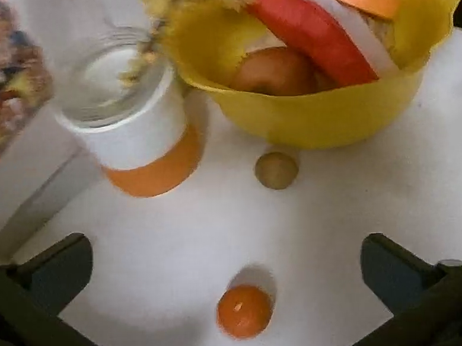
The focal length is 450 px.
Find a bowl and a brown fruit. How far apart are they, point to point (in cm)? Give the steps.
Bowl: at (317, 109), depth ≈ 24.7 cm
Brown fruit: at (277, 170), depth ≈ 30.1 cm
Difference in the image plane ≈ 4.2 cm
Depth difference = 30.1 - 24.7 = 5.4 cm
Distance = √(difference in the image plane² + depth difference²) = √(4.2² + 5.4²) = 6.8 cm
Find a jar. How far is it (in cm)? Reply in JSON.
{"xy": [145, 139], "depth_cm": 28.1}
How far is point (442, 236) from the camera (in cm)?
25.9
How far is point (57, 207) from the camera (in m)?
0.338
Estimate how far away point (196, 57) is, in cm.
32.3
